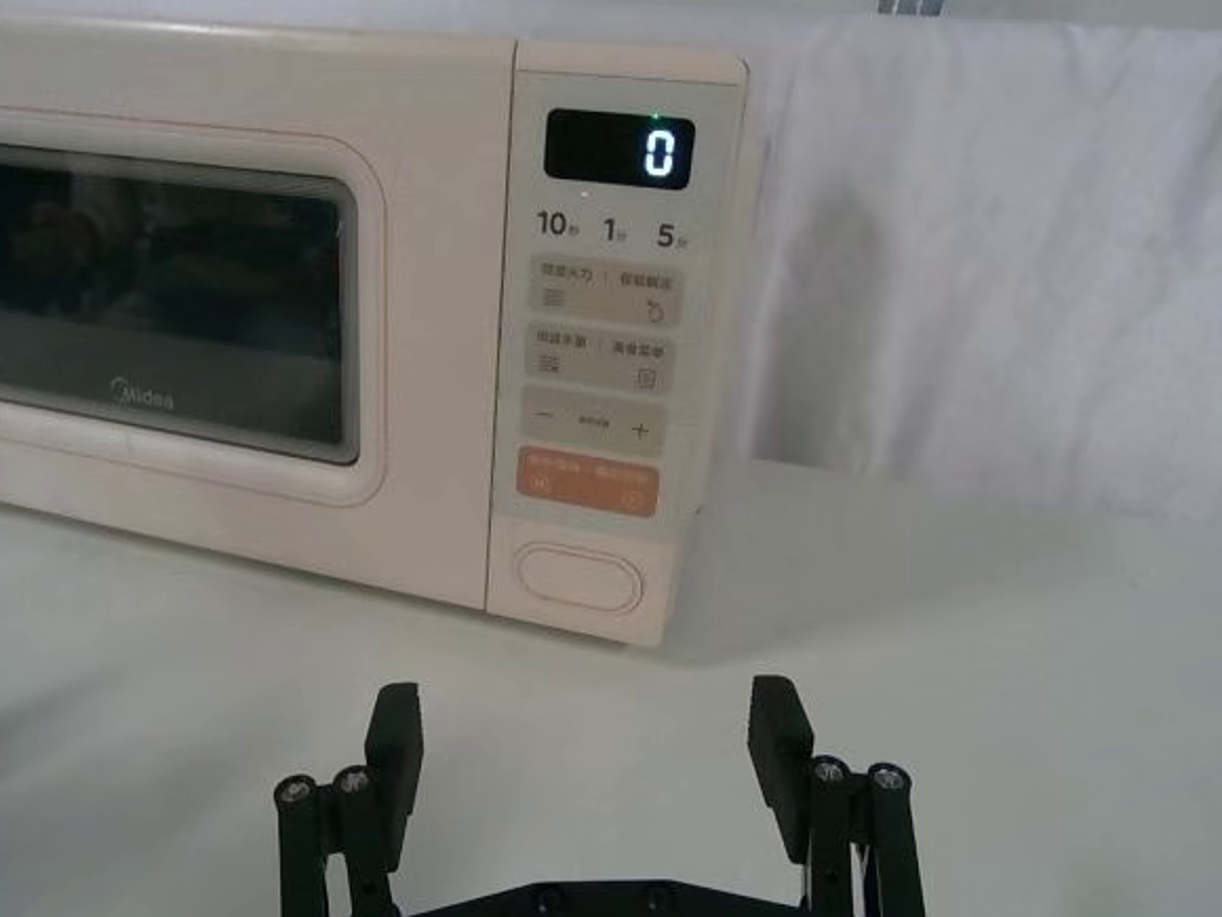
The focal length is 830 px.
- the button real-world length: 2.2 inches
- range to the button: 14.1 inches
